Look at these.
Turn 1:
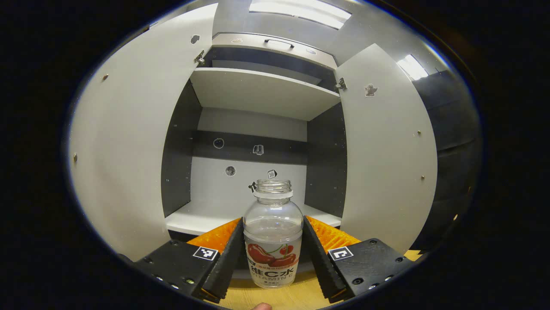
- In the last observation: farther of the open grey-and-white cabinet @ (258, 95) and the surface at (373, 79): open grey-and-white cabinet @ (258, 95)
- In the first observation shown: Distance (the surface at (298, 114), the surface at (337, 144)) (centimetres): 22.3
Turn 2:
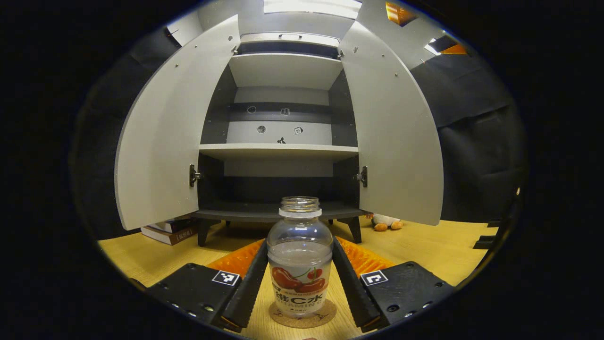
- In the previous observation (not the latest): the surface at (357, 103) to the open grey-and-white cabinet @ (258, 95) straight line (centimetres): 30.6
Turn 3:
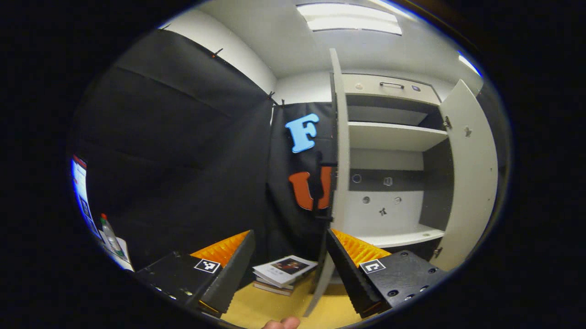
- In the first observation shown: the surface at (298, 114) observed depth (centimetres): 53.7
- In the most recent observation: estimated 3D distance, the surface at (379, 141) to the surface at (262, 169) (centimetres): 75.9
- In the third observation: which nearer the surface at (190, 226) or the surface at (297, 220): surface at (190, 226)
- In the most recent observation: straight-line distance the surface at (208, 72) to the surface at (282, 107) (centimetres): 74.2
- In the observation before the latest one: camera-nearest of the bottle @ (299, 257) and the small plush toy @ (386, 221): bottle
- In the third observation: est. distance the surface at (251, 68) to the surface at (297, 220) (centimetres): 174.2
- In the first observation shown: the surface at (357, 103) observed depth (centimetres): 31.0
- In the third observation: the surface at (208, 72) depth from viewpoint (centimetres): 51.2
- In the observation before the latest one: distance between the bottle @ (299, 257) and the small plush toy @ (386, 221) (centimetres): 56.7
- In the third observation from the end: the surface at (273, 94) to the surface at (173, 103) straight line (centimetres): 29.6
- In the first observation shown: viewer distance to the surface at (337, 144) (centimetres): 41.0
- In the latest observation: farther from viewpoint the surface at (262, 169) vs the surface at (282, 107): surface at (282, 107)
